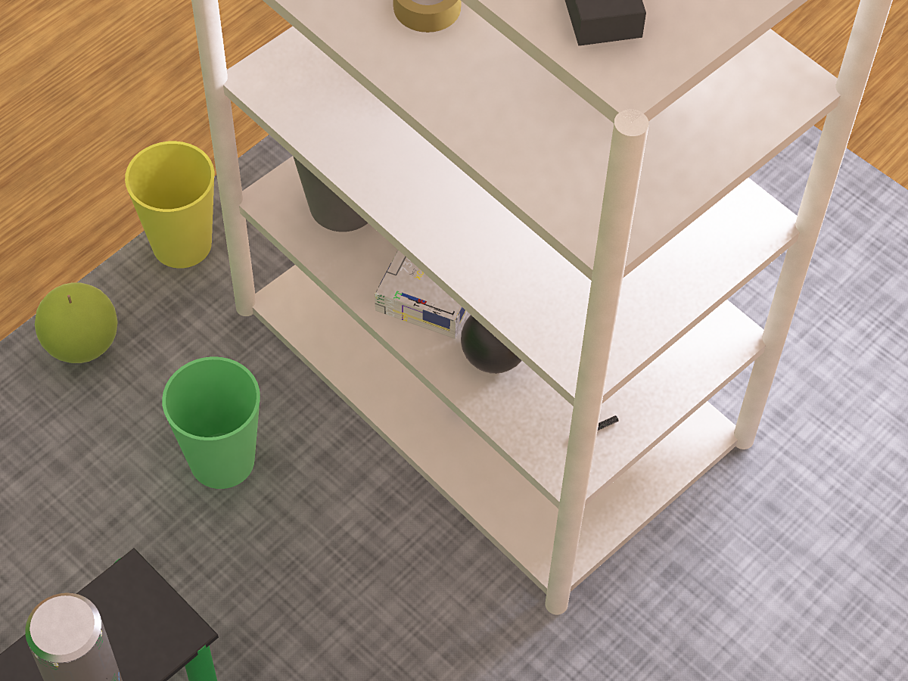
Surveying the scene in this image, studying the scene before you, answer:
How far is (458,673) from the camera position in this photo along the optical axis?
62.49 inches

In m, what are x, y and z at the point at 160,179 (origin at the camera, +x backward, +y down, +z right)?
(-1.785, -0.155, -0.282)

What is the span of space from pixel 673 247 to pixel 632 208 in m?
0.300

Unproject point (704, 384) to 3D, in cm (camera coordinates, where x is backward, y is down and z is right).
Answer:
(-154.4, 3.7, 20.9)

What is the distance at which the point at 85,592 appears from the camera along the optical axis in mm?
1460

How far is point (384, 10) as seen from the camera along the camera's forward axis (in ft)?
4.355

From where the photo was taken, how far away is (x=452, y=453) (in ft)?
5.543

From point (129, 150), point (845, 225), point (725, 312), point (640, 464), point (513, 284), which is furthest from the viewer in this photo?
point (129, 150)

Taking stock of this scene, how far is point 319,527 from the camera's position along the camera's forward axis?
1.660 meters

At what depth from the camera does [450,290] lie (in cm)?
139.9

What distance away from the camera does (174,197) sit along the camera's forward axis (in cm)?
180.9

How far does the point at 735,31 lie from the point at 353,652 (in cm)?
71.4

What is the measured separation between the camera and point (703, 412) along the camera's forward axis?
1.718 metres

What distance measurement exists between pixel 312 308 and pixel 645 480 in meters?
0.359

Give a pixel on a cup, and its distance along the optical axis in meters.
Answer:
[174, 188], 1.800 meters

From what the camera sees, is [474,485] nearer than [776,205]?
No

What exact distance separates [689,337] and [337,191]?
1.096ft

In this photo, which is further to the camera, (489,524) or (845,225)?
(845,225)
